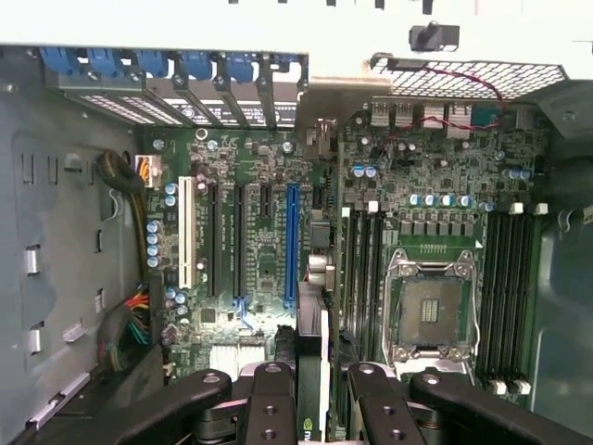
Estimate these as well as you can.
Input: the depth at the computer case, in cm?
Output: 18.7 centimeters.
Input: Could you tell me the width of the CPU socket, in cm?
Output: 7.7 centimeters.
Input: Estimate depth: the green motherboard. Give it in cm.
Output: 29.5 centimeters.
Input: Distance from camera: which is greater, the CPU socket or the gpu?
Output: The CPU socket.
